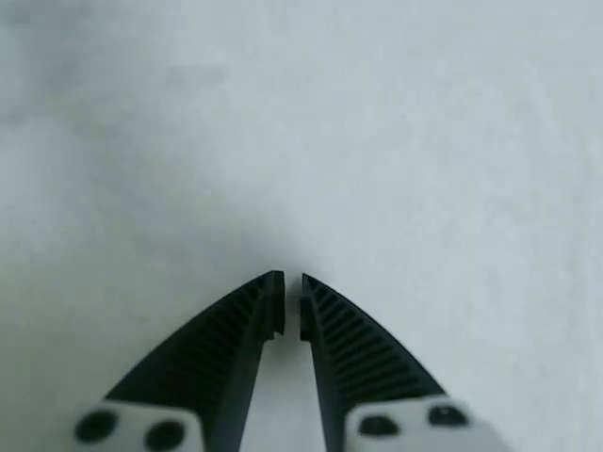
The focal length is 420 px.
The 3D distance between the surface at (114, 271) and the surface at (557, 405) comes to 15.7 cm.
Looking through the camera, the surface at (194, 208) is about 13.6 cm away.
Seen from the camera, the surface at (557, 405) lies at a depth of 14.8 cm.
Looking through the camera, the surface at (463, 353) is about 14.6 cm away.
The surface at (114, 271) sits 13.7 cm from the camera.
